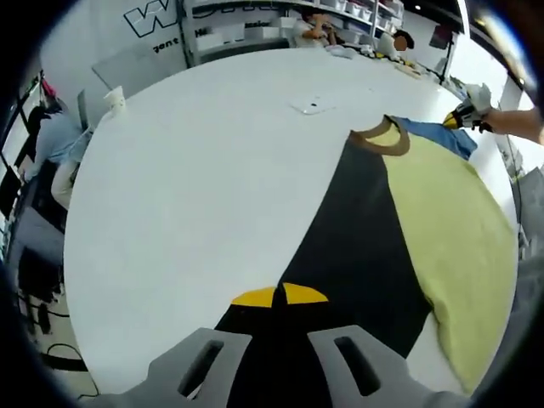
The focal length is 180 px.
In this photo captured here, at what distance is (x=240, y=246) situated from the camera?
5.56 inches

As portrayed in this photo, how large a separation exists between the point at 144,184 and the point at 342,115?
0.997 ft

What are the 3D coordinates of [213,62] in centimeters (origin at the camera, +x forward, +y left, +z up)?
(51.8, 24.3, 55.6)

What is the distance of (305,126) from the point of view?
0.751 feet

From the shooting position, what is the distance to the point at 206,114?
259mm

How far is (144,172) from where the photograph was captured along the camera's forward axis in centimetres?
19.1

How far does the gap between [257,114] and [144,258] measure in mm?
241

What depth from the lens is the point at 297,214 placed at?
15.6 cm

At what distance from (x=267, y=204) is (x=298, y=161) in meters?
0.064

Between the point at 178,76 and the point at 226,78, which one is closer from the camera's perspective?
the point at 226,78

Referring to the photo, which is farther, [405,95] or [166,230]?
[405,95]

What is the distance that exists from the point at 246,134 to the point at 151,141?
16.5 centimetres

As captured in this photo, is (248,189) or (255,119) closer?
(248,189)

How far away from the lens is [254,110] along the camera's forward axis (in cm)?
25.5

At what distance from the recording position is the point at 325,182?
0.575 ft

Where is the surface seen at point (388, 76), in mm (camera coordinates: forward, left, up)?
(483, -454, 516)

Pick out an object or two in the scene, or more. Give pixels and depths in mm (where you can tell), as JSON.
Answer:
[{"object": "white table", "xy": [195, 195], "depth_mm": 169}, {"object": "black sleeve", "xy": [356, 229], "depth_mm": 145}, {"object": "blue cloth", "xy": [434, 135]}, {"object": "brown collar", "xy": [380, 140], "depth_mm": 213}, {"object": "white cup", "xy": [113, 96]}]

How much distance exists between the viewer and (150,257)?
133 millimetres
